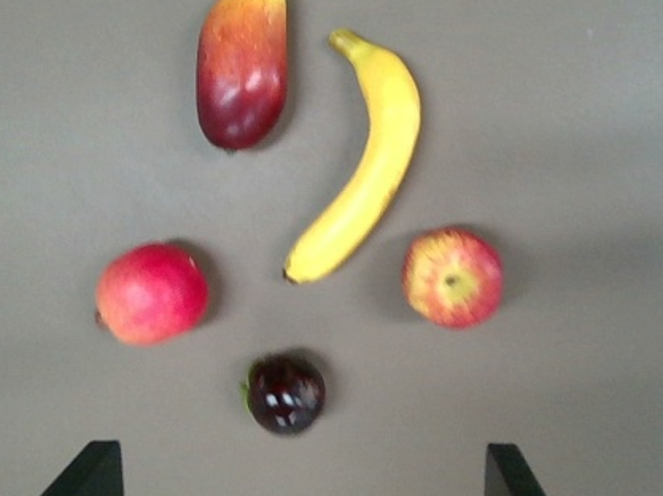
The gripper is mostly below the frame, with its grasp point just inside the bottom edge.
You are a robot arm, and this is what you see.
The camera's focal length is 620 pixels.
Would a 10 cm advance of the TCP along its approach vector fall short of the apple? Return JSON. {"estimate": true}
Are the gripper and the apple aligned to within 5 cm? Return JSON. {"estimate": false}
Compute the x-y correction (tool frame, no approach) needed to point the gripper at the red fruit. In cm, please. Return JSON. Use signs: + is right and down. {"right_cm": -12.5, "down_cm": -0.2}
How big a vertical shift, in the gripper's own frame, aims the gripper at the mango? In cm, please. Return JSON. Positive means down. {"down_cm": -16.3}
From the fingertips, how would one move along the gripper's axes to arrive at the banana? In cm, please. Return JSON. Positive means right and down and forward. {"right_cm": 2.9, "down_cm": -9.3, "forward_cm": 28.5}
How far ahead of your fingertips is the mango, counting only the way the gripper faces? In cm, please. Return JSON. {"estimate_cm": 27.1}
Give the lateral move that would center the gripper on the plum. In cm, please. Return JSON. Count right as positive. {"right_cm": -3.1}
Looking at the image, is the mango situated on the gripper's left or right? Return JSON. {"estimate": "left"}
